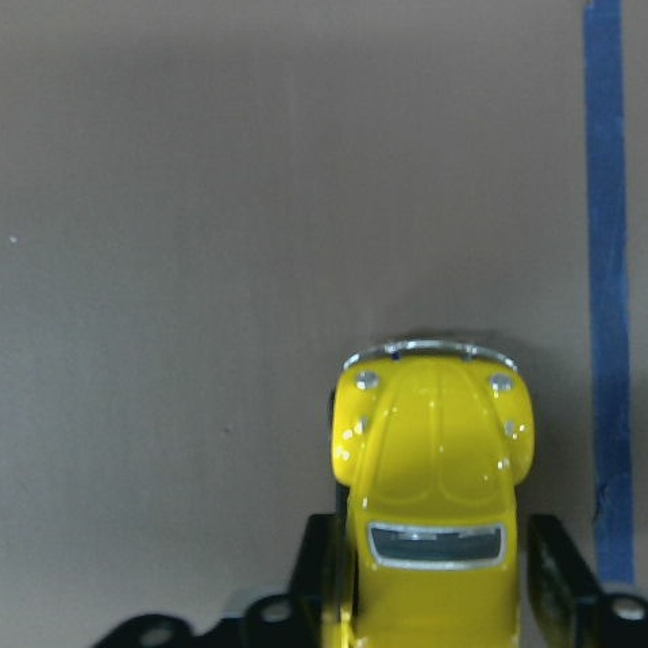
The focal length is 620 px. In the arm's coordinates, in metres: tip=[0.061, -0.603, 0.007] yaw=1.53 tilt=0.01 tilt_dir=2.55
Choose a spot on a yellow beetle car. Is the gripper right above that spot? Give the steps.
Yellow beetle car: at (431, 417)
Where the gripper would land: (431, 550)
Gap right in the image ≈ -0.002 m
Gap up in the image ≈ 0.039 m
Image right, in the arm's axes = (cos(yaw), sin(yaw)) = (cos(1.53), sin(1.53)) = (0.041, 0.999)
Image up, in the arm's axes = (-sin(yaw), cos(yaw)) = (-0.999, 0.041)
Move = gap right * image right + gap up * image up = -0.002 * (0.041, 0.999) + 0.039 * (-0.999, 0.041) = (-0.039, 0.000) m
New position = tip + move = (0.061, -0.603) + (-0.039, 0.000) = (0.022, -0.603) m
Length of the move = sqrt((-0.039)^2 + 0.000^2) = 0.039 m
Lined up (within 0.02 m)? 0.039 >= 0.02, so no
